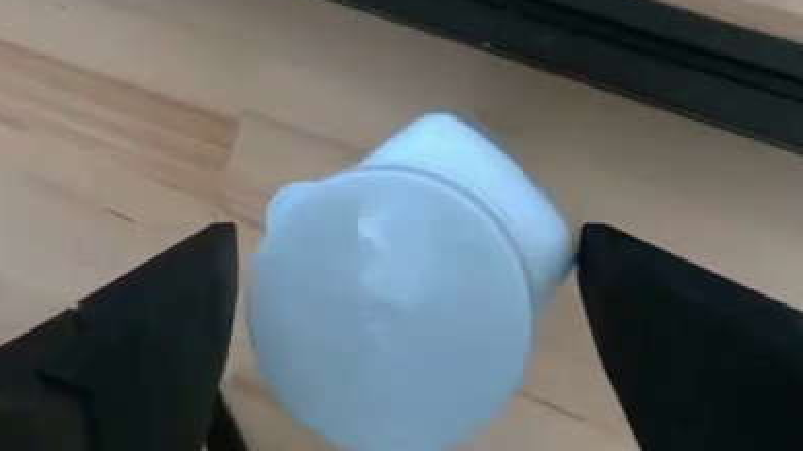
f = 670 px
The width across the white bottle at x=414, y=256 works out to 5 cm.
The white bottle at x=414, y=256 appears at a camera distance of 9 cm.
